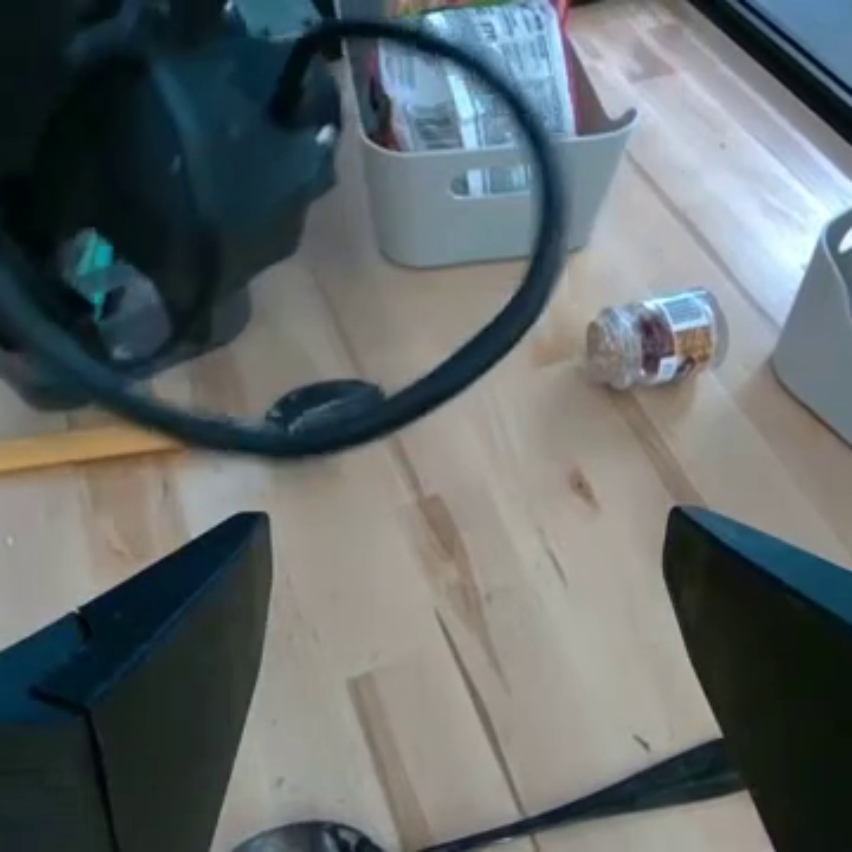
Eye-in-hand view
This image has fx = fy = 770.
- To pick up the small jar, how wide is it across? A rough figure will do.
- About 4 cm.
- Can u tell how long the small jar is
A rough figure will do.
- About 6 cm.
- So how far away from us is the small jar in this picture? A rough figure will do.
- About 35 cm.
